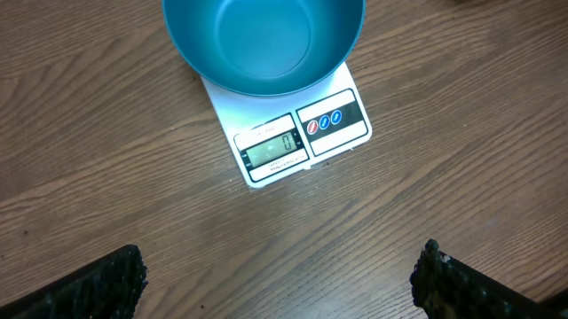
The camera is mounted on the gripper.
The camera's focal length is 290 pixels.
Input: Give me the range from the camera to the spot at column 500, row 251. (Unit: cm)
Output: 34.0 cm
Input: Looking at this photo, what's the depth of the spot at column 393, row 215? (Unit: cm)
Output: 33.5 cm
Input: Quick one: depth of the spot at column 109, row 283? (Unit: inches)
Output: 3.1 in
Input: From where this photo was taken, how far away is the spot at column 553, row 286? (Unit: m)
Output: 0.340 m
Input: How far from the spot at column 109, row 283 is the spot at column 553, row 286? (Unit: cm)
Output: 46.6 cm
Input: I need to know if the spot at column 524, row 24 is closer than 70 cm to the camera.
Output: Yes
